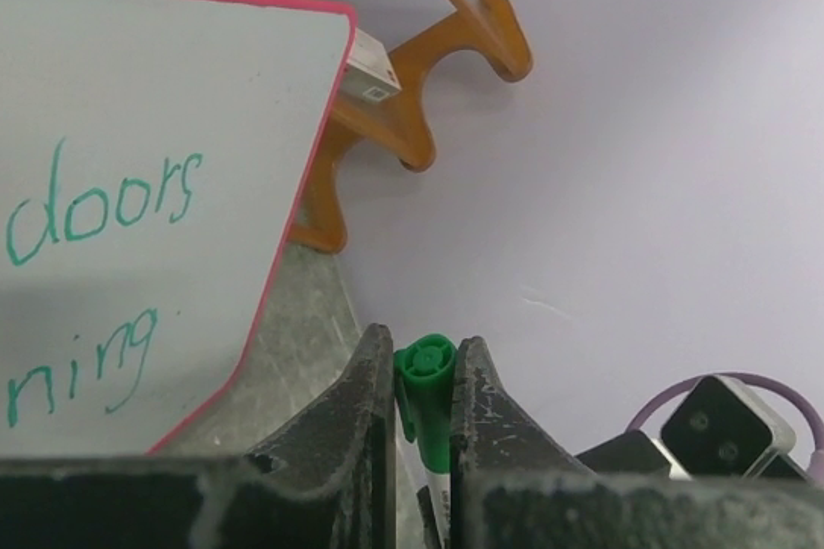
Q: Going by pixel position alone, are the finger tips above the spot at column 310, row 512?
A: yes
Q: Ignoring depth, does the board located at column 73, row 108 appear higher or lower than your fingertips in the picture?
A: higher
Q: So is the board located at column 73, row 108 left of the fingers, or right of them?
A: left
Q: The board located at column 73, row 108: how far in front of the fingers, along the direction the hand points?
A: 10 centimetres
